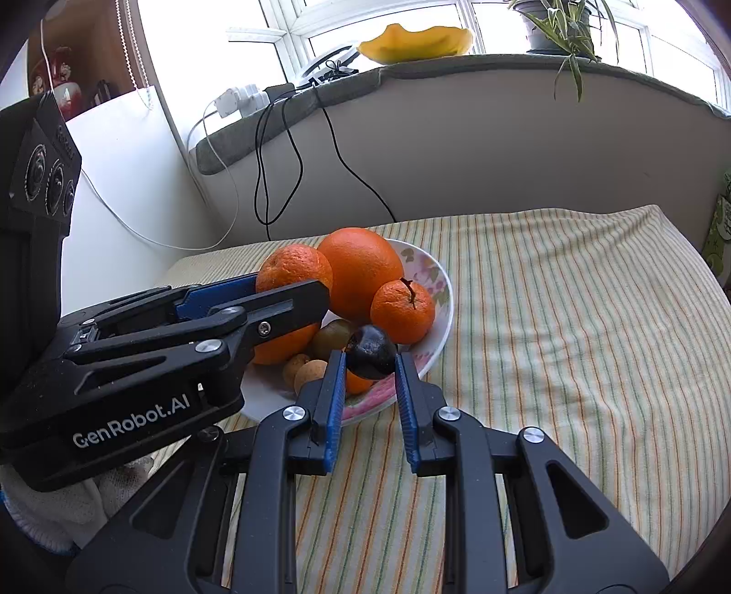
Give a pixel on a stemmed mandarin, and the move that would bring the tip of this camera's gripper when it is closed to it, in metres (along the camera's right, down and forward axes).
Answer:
(402,311), offset (0.018, -0.025, 0.019)

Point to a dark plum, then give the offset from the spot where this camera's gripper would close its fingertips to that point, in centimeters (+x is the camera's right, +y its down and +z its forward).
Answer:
(371, 352), offset (0.1, -1.0, -1.3)

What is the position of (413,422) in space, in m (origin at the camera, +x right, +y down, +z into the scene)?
(0.014, 0.039, 0.076)

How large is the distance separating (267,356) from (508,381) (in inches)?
5.81

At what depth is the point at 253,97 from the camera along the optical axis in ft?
1.325

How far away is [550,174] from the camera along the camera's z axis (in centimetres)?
34.6

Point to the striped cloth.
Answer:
(571, 343)

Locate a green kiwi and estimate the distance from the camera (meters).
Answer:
(334, 338), 0.172 meters

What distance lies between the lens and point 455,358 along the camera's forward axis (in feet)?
0.559

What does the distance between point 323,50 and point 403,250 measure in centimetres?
117.7

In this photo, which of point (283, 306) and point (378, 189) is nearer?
point (283, 306)

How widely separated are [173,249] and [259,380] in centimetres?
47.0

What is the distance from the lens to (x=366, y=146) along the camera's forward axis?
15.69 inches

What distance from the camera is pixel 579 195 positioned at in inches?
13.72

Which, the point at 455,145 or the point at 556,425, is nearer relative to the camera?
the point at 556,425

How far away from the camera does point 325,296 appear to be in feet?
0.381

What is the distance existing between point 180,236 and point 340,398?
1.909ft

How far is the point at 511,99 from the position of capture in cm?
29.3

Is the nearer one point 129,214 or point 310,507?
point 310,507

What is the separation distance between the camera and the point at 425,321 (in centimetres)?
14.9

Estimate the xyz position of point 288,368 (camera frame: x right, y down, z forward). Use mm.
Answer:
(-49, 50, 167)
